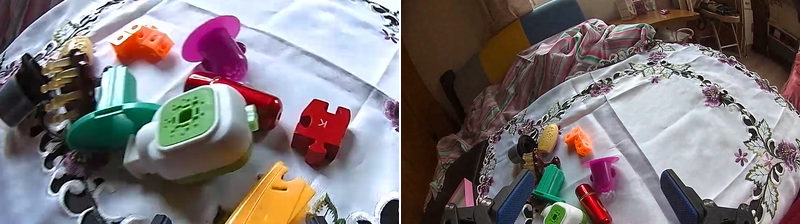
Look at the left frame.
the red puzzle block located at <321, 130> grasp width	1.3 inches
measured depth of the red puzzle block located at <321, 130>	6.4 inches
